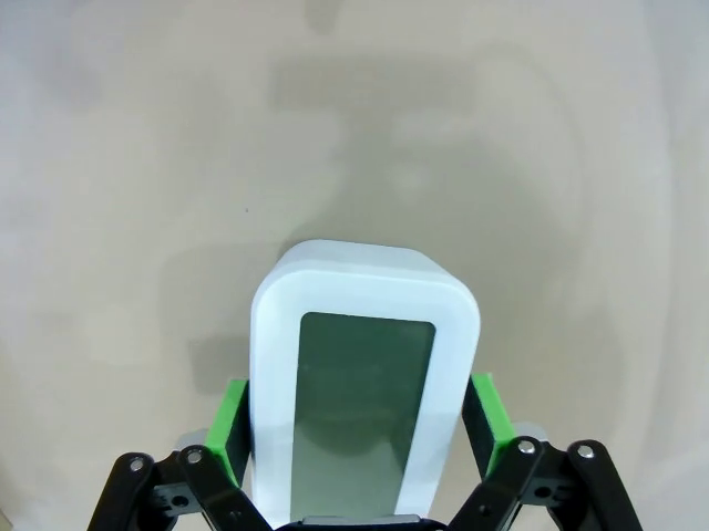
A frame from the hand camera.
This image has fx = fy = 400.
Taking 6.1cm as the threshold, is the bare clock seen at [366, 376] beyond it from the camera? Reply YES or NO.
YES
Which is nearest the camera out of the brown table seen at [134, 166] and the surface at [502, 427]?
The surface at [502, 427]
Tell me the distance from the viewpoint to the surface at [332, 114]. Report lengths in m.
0.144m
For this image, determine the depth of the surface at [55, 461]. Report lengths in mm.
185mm
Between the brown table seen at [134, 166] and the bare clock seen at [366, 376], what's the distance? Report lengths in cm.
12.4cm
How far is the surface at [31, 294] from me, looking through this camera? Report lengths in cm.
15.6cm
